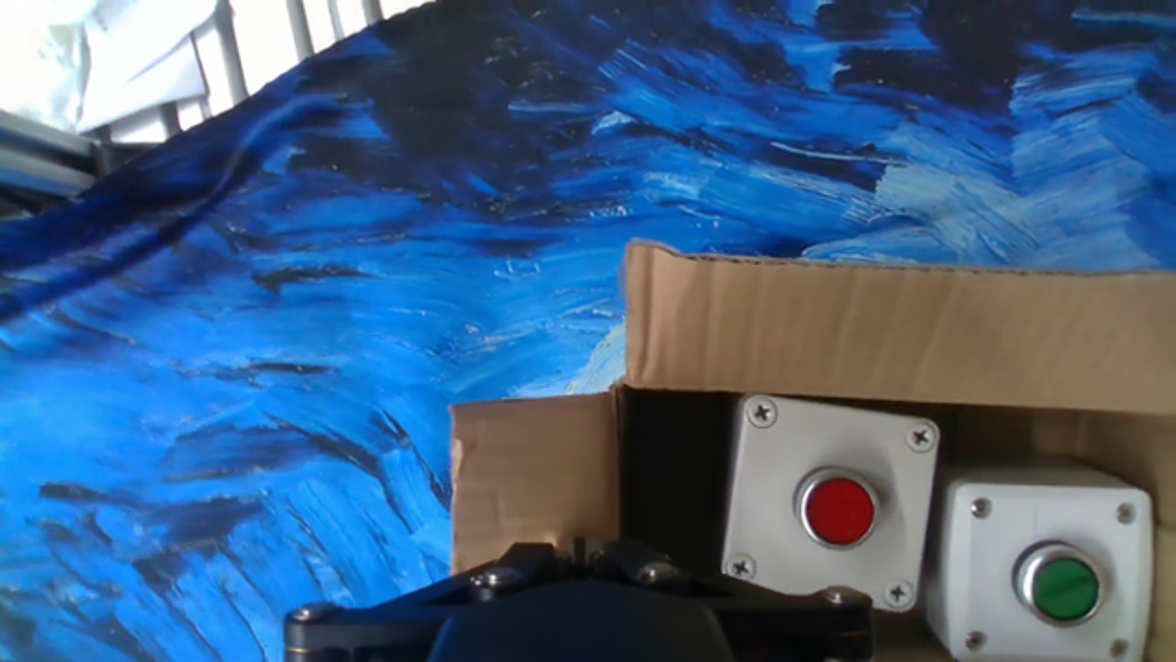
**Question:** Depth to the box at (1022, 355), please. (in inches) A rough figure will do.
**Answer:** Close to 9 inches.

